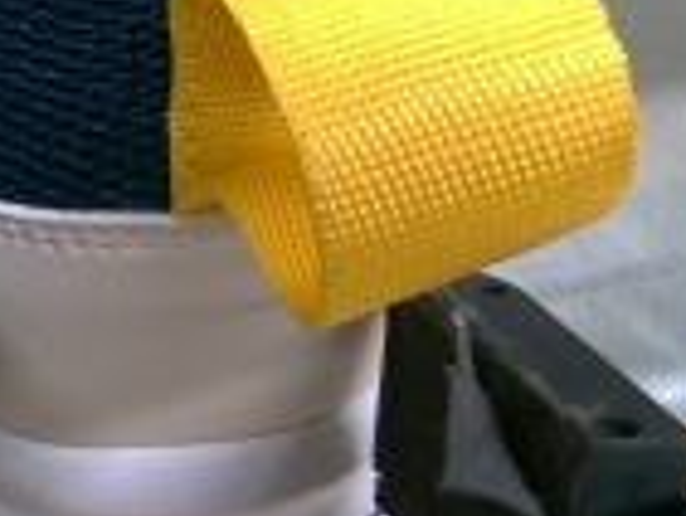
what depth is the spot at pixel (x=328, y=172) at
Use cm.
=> Roughly 7.4 centimeters
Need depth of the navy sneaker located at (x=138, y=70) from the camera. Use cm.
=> Roughly 8.3 centimeters
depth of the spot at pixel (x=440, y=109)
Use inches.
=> Roughly 3.0 inches
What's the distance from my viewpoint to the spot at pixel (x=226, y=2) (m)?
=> Roughly 0.076 meters
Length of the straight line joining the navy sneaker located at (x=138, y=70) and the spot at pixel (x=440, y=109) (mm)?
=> Roughly 24 millimeters
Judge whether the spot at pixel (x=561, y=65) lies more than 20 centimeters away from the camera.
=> Nope
